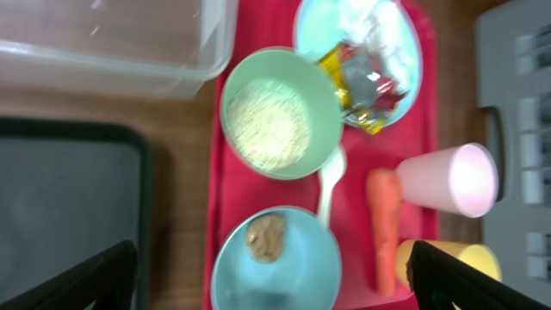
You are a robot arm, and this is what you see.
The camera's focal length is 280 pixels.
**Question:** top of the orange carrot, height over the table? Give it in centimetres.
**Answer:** ~3.9 centimeters

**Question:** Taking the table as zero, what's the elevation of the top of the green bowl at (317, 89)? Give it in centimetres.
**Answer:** ~4.8 centimeters

